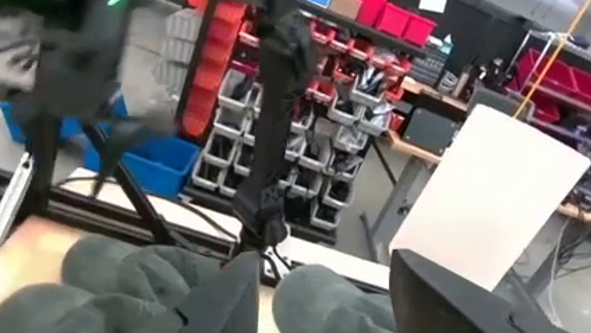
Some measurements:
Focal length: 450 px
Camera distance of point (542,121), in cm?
527.9 centimeters

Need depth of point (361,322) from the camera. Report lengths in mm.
427 millimeters

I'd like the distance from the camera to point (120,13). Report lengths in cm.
41.3 centimeters

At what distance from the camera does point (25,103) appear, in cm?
40.5 centimeters

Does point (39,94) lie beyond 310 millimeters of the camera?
Yes

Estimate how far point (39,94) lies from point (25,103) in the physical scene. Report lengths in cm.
2.3 centimeters

